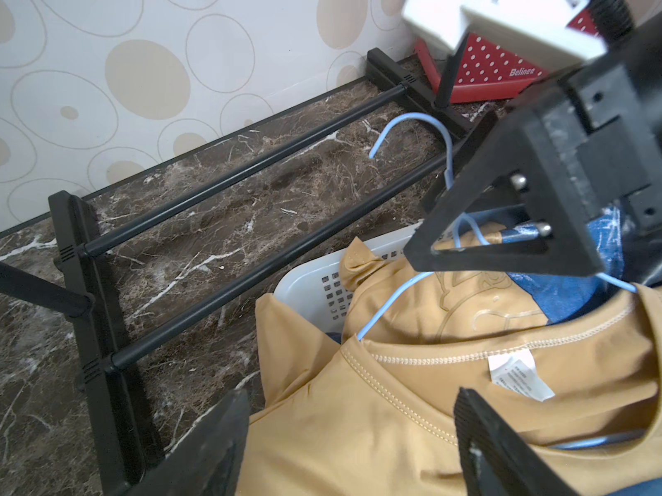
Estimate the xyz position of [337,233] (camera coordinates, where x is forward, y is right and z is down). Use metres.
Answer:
(0.397, 0.011, -0.020)

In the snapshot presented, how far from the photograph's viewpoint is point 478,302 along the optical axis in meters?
0.189

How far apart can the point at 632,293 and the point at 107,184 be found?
0.676 meters

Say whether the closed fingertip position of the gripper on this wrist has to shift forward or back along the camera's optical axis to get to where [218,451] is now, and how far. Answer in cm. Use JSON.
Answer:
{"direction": "back", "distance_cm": 1.8}

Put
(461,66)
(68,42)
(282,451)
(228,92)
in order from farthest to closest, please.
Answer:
(228,92) > (461,66) > (68,42) > (282,451)

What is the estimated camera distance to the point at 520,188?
4.11 inches

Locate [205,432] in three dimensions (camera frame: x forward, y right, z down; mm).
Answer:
(76, -33, 45)

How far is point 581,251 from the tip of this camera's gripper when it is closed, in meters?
0.102

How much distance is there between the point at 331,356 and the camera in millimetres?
203

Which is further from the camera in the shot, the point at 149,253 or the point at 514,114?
the point at 149,253

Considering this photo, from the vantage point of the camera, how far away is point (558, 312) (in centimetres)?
17.8

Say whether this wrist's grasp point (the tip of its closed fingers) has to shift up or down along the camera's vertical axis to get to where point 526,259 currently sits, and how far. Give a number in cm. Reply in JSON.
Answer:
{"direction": "up", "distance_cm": 4.5}

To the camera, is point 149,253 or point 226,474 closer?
point 226,474

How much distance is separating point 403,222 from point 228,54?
37.4 cm

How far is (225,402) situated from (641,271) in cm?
26.6

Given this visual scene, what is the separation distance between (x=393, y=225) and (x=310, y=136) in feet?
0.624

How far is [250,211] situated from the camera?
0.429m

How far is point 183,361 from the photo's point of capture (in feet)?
1.104

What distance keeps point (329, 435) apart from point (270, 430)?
3.7 centimetres

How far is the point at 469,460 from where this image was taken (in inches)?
3.23

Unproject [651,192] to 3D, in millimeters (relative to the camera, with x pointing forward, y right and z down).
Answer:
(90, 115, -19)

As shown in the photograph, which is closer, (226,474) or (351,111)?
(226,474)

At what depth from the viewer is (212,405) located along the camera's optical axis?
1.023 feet

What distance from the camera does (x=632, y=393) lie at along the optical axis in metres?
0.156

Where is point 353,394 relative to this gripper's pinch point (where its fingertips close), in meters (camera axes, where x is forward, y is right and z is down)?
(0.079, 0.007, 0.036)

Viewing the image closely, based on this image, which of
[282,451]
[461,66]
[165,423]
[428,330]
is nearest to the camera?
[282,451]

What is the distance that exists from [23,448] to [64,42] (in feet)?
1.418
